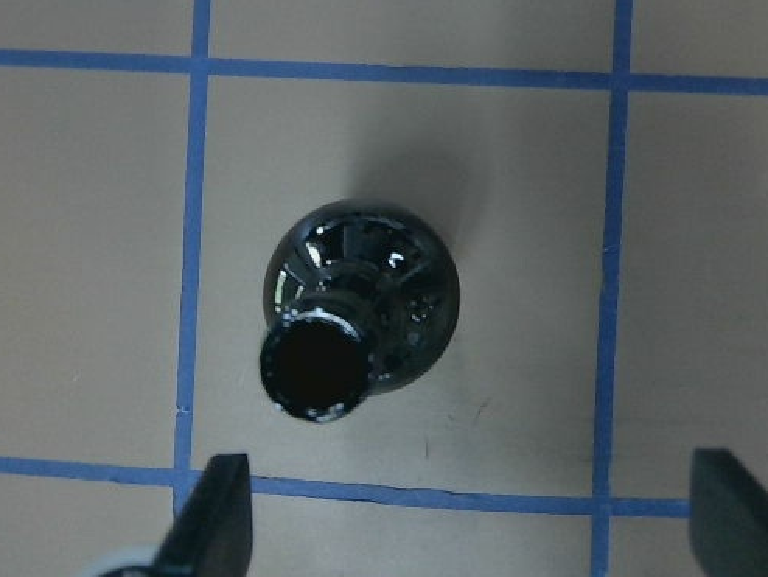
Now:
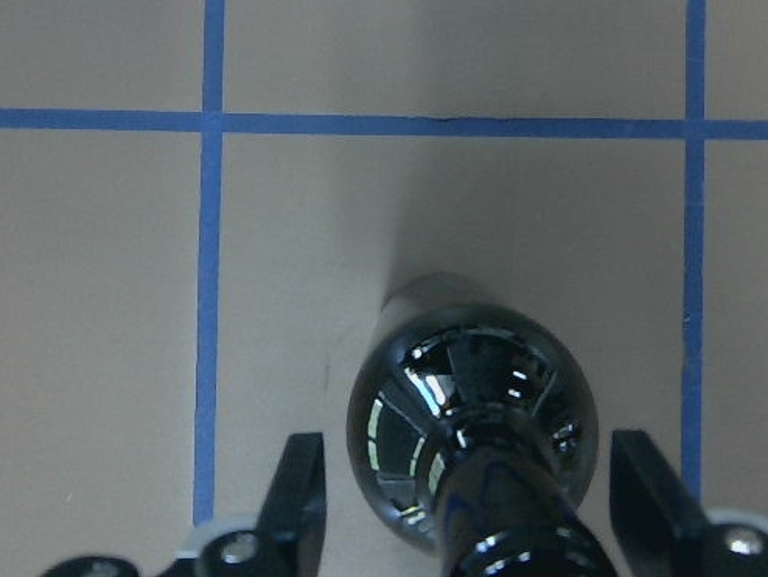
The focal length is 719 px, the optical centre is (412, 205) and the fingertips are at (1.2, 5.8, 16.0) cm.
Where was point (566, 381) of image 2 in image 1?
[436, 267]
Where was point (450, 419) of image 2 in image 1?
[328, 267]
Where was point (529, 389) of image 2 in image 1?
[403, 266]
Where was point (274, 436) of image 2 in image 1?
[246, 335]
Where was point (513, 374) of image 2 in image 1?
[393, 254]
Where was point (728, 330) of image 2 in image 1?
[643, 261]
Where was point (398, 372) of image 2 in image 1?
[301, 245]
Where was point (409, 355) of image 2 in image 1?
[313, 232]
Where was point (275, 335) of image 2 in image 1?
[249, 249]
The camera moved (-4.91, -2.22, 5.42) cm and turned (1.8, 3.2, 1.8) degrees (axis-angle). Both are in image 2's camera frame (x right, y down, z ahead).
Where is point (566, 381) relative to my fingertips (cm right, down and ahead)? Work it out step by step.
Same point in image 1: (436, 267)
Lens distortion: small
Corrected for the turn = (436, 267) rotated by (-1.8, -3.2, -1.8) degrees = (398, 290)
Disparity in x = 398 - 566 = -168 px
Pixels from centre = 398 - 412 = -14 px
Depth = (focal length * move right - pixels from centre * move ahead) / disparity = (719 * (-4.91) - (-14) * 5.42) / (-168) = (-3530.29 - (-75.88)) / (-168) = -3454.41 / (-168) = 20.6 cm
Right of the camera = (x - centre x) * depth / focal length = (566 - 412) * 20.6 / 719 = 4.4 cm
Down from the camera = (y - centre y) * depth / focal length = (381 - 205) * 20.6 / 719 = 5.0 cm
Offset = (right, down, depth) - fingertips = (4.4, 5.0, 20.6) - (1.2, 5.8, 16.0) = (3.2, -0.8, 4.6) cm
Between the fingers? no
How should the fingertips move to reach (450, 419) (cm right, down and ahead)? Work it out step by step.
Same point in image 1: (328, 267)
Lens distortion: small
Corrected for the turn = (328, 267) rotated by (-1.8, -3.2, -1.8) degrees = (289, 294)
Disparity in x = 289 - 450 = -161 px
Pixels from centre = 289 - 412 = -123 px
Depth = (focal length * move right - pixels from centre * move ahead) / disparity = (719 * (-4.91) - (-123) * 5.42) / (-161) = (-3530.29 - (-666.66)) / (-161) = -2863.63 / (-161) = 17.8 cm
Right of the camera = (x - centre x) * depth / focal length = (450 - 412) * 17.8 / 719 = 0.9 cm
Down from the camera = (y - centre y) * depth / focal length = (419 - 205) * 17.8 / 719 = 5.3 cm
Offset = (right, down, depth) - fingertips = (0.9, 5.3, 17.8) - (1.2, 5.8, 16.0) = (-0.3, -0.5, 1.8) cm
Between the fingers? no
